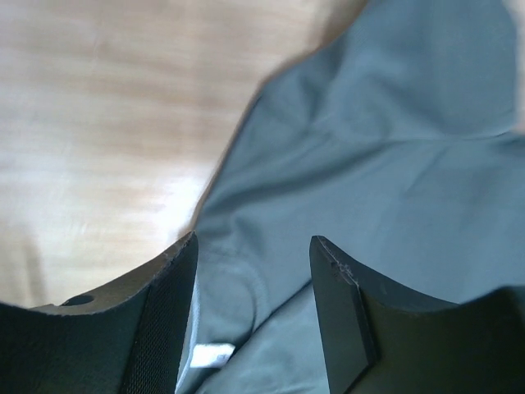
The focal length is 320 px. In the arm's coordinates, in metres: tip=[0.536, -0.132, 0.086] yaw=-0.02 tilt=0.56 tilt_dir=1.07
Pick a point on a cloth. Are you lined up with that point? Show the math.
Cloth: pixel (380, 148)
Going straight down, the gripper lands at: (227, 188)
Error right in the image ≈ 0.110 m
Error up in the image ≈ 0.020 m
Image right, in the arm's axes = (cos(yaw), sin(yaw)) = (cos(-0.02), sin(-0.02)) = (1.000, -0.020)
Image up, in the arm's axes = (-sin(yaw), cos(yaw)) = (0.020, 1.000)
Move = error right × image right + error up × image up = 0.110 × (1.000, -0.020) + 0.020 × (0.020, 1.000) = (0.110, 0.018) m
Goal = tip + move = (0.536, -0.132) + (0.110, 0.018) = (0.646, -0.114) m
Distance to move = √(0.110² + 0.018²) = 0.111 m
Lined up (within 0.02 m)? 0.111 ≥ 0.02, so no
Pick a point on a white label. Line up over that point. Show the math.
White label: pixel (208, 355)
Going straight down, the gripper lands at: (227, 188)
Error right in the image ≈ -0.020 m
Error up in the image ≈ -0.144 m
Image right, in the arm's axes = (cos(yaw), sin(yaw)) = (cos(-0.02), sin(-0.02)) = (1.000, -0.020)
Image up, in the arm's axes = (-sin(yaw), cos(yaw)) = (0.020, 1.000)
Move = error right × image right + error up × image up = -0.020 × (1.000, -0.020) + (-0.144) × (0.020, 1.000) = (-0.023, -0.144) m
Goal = tip + move = (0.536, -0.132) + (-0.023, -0.144) = (0.513, -0.276) m
Distance to move = √((-0.023)² + (-0.144)²) = 0.146 m
Lined up before moving (within 0.02 m)? 0.146 ≥ 0.02, so no
